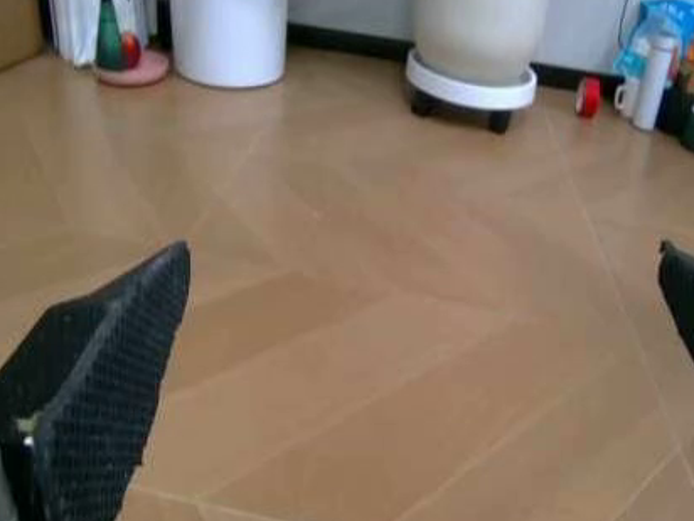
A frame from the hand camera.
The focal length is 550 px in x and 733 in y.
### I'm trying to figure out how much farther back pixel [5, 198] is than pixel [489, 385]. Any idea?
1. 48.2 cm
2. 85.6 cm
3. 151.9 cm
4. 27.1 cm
4. 27.1 cm

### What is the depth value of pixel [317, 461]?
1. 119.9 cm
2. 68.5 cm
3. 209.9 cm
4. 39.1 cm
2. 68.5 cm

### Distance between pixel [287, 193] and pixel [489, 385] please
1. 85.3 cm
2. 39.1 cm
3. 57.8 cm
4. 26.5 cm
3. 57.8 cm

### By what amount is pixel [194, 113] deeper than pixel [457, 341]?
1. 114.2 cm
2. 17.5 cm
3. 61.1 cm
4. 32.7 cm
3. 61.1 cm

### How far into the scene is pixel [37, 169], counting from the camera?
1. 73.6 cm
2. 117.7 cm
2. 117.7 cm

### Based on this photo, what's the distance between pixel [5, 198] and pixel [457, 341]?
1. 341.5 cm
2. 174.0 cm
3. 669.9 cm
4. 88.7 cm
4. 88.7 cm

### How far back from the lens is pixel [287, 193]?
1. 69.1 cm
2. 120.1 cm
2. 120.1 cm

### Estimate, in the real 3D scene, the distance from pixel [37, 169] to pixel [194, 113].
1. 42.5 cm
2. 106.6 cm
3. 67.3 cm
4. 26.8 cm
1. 42.5 cm

